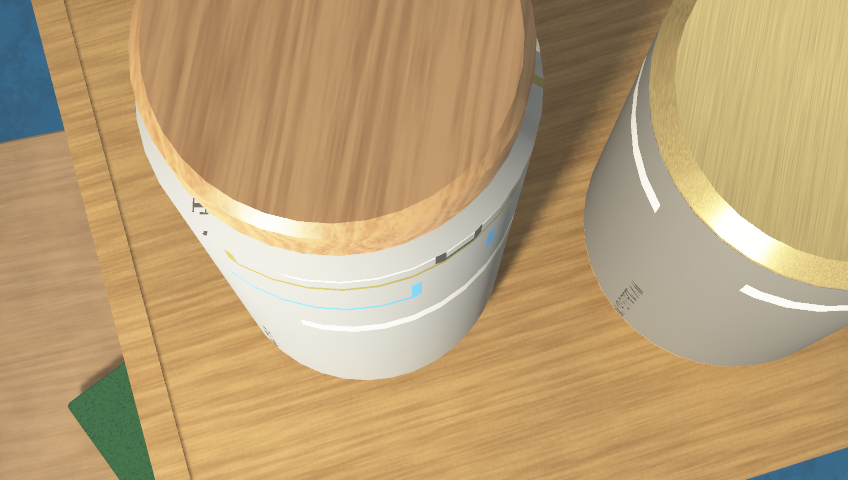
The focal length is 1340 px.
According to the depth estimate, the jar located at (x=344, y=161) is 20 centimeters from the camera.
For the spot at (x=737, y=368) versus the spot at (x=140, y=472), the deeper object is the spot at (x=140, y=472).
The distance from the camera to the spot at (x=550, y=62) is 36 centimeters.
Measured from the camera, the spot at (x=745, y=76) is 25 centimeters away.
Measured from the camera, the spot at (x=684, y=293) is 29 centimeters away.
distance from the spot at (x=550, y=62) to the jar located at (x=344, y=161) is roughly 17 centimeters
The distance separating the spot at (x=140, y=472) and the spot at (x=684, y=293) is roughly 71 centimeters.
